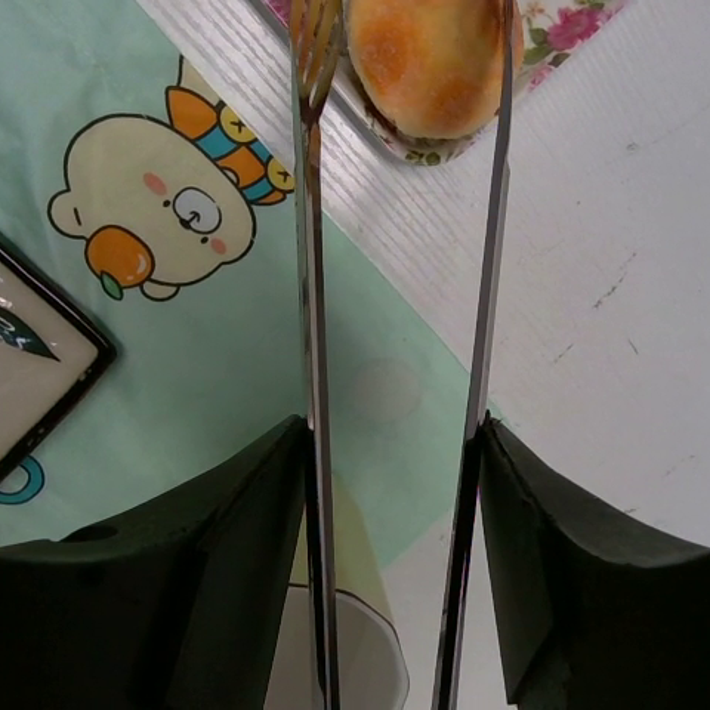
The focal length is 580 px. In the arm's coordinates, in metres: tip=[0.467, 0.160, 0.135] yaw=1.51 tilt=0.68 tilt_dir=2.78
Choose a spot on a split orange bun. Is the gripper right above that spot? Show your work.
Split orange bun: pixel (425, 55)
Where the gripper would land: (343, 338)
Offset right in the image ≈ 0.025 m
Offset up in the image ≈ 0.108 m
Image right, in the arm's axes = (cos(yaw), sin(yaw)) = (cos(1.51), sin(1.51)) = (0.061, 0.998)
Image up, in the arm's axes = (-sin(yaw), cos(yaw)) = (-0.998, 0.061)
Move = offset right × image right + offset up × image up = 0.025 × (0.061, 0.998) + 0.108 × (-0.998, 0.061) = (-0.106, 0.032) m
Goal = tip + move = (0.467, 0.160) + (-0.106, 0.032) = (0.361, 0.192) m
Distance to move = √((-0.106)² + 0.032²) = 0.111 m
Lined up (within 0.02 m)? 0.111 ≥ 0.02, so no
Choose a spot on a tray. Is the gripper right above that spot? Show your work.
Tray: pixel (556, 25)
Where the gripper would land: (343, 338)
Offset right in the image ≈ 0.089 m
Offset up in the image ≈ 0.132 m
Image right, in the arm's axes = (cos(yaw), sin(yaw)) = (cos(1.51), sin(1.51)) = (0.061, 0.998)
Image up, in the arm's axes = (-sin(yaw), cos(yaw)) = (-0.998, 0.061)
Move = offset right × image right + offset up × image up = 0.089 × (0.061, 0.998) + 0.132 × (-0.998, 0.061) = (-0.126, 0.097) m
Goal = tip + move = (0.467, 0.160) + (-0.126, 0.097) = (0.341, 0.257) m
Distance to move = √((-0.126)² + 0.097²) = 0.159 m
Lined up (within 0.02 m)? 0.159 ≥ 0.02, so no
